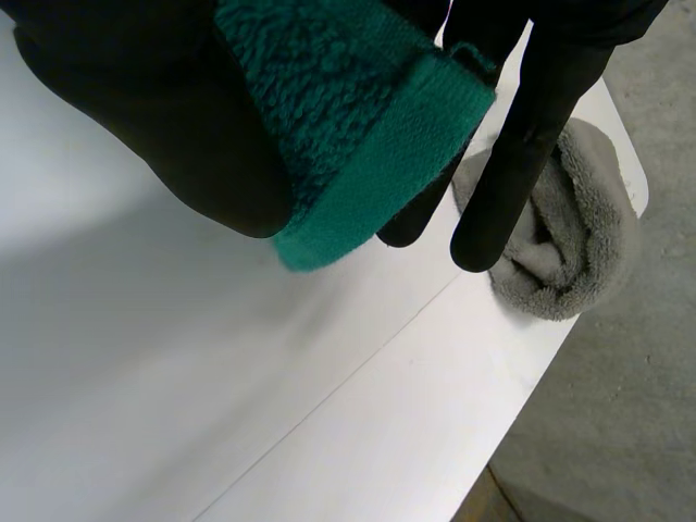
[INFO] the surface at [26, 429] observed depth: 17.6 cm.
[INFO] estimated depth of the surface at [24, 352]: 18.0 cm.
[INFO] measured depth of the surface at [424, 383]: 30.0 cm.
[INFO] distance camera to the surface at [197, 234]: 23.0 cm.
[INFO] the surface at [19, 100] z distance from camera: 19.5 cm.
[INFO] the surface at [642, 288] distance from viewpoint: 73.2 cm.
[INFO] the surface at [241, 342] distance to camera: 23.2 cm.
